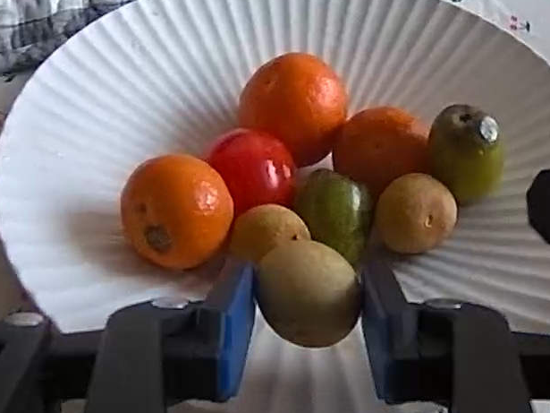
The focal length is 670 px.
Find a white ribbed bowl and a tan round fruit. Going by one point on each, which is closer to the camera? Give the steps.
White ribbed bowl: at (156, 74), depth ≈ 26.7 cm
Tan round fruit: at (414, 208), depth ≈ 20.9 cm
Comparison: 20.9 < 26.7
Answer: tan round fruit
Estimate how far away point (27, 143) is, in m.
0.215
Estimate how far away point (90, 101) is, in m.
0.245
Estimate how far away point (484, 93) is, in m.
0.268
